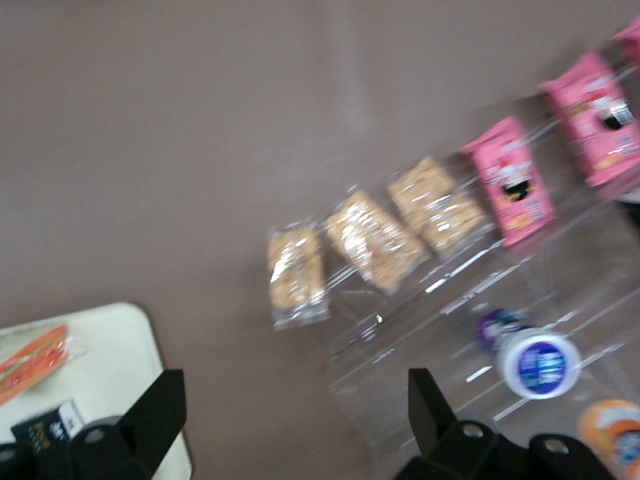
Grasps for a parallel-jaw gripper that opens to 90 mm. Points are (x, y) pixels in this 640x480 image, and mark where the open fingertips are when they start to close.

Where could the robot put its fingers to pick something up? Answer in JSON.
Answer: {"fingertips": [[460, 185], [536, 164]]}

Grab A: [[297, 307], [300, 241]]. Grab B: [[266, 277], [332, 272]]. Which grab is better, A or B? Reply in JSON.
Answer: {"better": "B", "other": "too_narrow"}

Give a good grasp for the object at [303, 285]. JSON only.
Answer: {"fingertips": [[264, 276], [333, 269]]}

